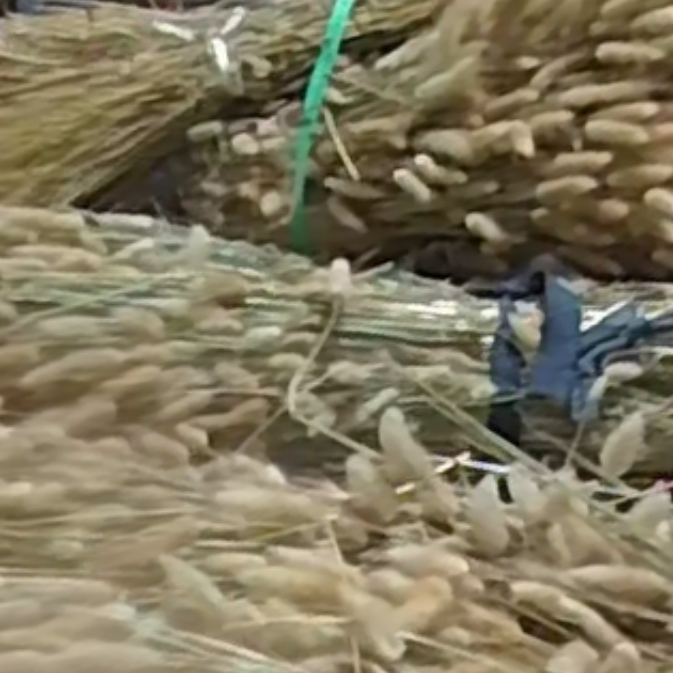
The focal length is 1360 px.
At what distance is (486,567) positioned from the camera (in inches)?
27.20

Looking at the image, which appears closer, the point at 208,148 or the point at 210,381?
the point at 210,381

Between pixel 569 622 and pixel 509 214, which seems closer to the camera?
pixel 569 622

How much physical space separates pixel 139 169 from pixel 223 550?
518mm

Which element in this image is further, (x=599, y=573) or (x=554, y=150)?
(x=554, y=150)

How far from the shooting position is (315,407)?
84.9cm

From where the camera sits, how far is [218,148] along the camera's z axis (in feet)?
3.727

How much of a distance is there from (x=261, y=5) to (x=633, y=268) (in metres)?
0.390

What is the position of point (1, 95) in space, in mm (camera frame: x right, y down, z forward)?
(-281, -202, 1169)

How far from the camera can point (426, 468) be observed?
0.710 m

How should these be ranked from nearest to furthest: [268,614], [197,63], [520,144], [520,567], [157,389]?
1. [268,614]
2. [520,567]
3. [157,389]
4. [520,144]
5. [197,63]

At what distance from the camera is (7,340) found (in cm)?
83.1

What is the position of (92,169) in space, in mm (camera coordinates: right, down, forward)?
(-195, -133, 1108)

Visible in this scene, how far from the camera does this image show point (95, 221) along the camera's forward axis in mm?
925

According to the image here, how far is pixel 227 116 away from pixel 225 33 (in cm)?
7.2

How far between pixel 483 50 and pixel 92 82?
33.2cm

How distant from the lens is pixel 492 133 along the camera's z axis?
1.001m

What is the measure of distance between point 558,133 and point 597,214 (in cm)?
6.7

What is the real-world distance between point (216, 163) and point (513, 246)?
27.0 cm

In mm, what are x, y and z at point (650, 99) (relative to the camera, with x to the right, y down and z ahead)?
(226, -171, 986)

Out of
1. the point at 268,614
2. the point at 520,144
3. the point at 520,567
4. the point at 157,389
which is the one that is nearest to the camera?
the point at 268,614

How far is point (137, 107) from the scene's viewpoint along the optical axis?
1.122m

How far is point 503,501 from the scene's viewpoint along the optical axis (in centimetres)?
70.0
